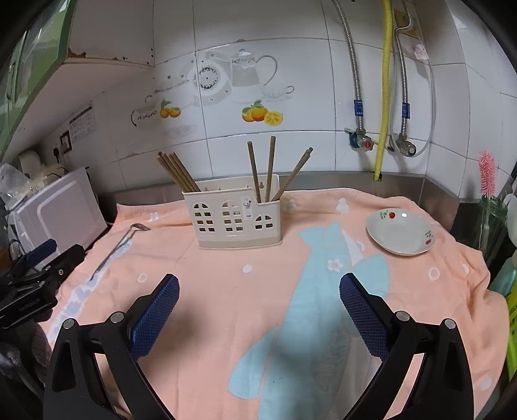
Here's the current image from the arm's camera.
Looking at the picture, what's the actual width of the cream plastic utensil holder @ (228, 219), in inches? Best guess: 7.4 in.
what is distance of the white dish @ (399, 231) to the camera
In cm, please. I'd estimate 40.2 cm.
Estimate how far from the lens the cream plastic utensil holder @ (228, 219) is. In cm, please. Maybe 39.9 cm.
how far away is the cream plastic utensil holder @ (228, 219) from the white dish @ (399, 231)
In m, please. The distance is about 0.410 m.
